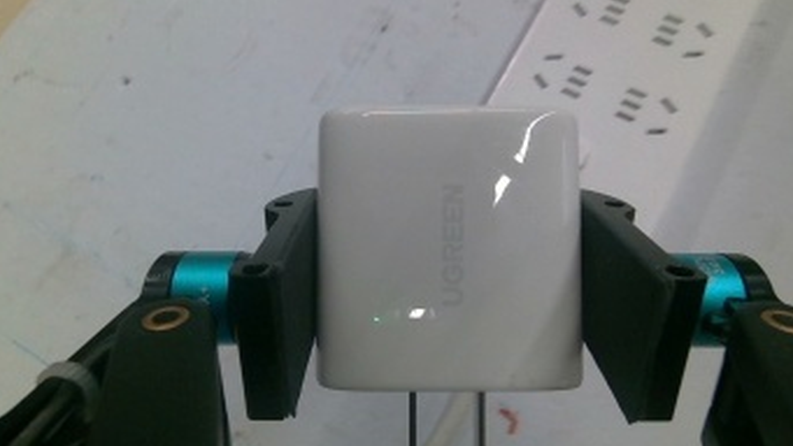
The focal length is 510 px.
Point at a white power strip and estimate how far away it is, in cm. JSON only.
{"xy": [629, 49], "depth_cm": 22.6}
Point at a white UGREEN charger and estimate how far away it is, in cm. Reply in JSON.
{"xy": [449, 180], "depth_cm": 9.3}
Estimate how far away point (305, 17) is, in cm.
28.3
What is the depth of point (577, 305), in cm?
9.4
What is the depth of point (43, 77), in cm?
29.2
